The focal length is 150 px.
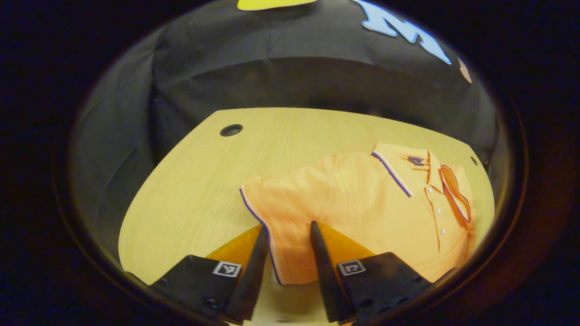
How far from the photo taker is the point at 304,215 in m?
0.156

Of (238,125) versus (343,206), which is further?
(238,125)

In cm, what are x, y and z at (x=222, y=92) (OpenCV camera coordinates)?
(-23.3, -27.7, 40.9)

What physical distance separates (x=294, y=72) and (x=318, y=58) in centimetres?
8.7

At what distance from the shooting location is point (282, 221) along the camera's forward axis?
0.148 meters

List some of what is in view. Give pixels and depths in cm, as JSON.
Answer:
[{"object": "light wooden table", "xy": [198, 181], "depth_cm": 20.1}, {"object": "orange polo shirt", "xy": [362, 204], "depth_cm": 16.5}]

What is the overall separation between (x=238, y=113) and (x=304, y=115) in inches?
7.46

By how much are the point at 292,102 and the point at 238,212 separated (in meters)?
0.382

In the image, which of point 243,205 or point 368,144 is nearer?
point 243,205

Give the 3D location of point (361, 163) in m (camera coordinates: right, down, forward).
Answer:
(0.115, 0.001, 0.214)

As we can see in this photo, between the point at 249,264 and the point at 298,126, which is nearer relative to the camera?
the point at 249,264

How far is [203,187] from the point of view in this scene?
192 mm

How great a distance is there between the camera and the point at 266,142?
0.274 meters

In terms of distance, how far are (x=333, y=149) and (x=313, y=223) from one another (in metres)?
0.159

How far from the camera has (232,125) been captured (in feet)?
1.086

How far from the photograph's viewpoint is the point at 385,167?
8.20 inches

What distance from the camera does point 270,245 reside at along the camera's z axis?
0.124m

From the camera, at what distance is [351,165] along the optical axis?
0.212 meters
